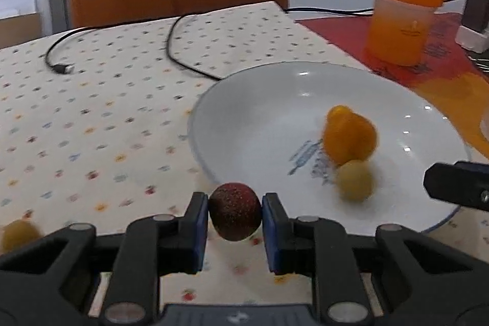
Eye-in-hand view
the small yellow-green fruit located at [355, 181] width: 0.026 meters
the orange-lidded jar depth (from camera): 0.431 meters
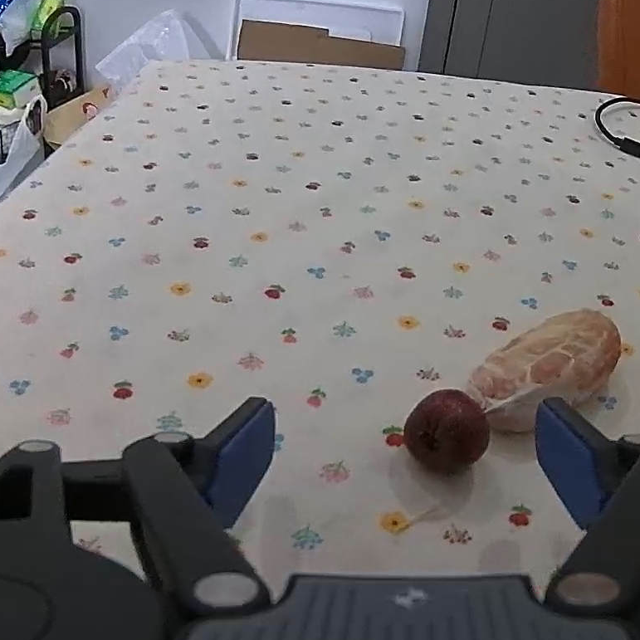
the dark red fruit width: 0.025 meters
the dark red fruit depth (from camera): 0.171 meters
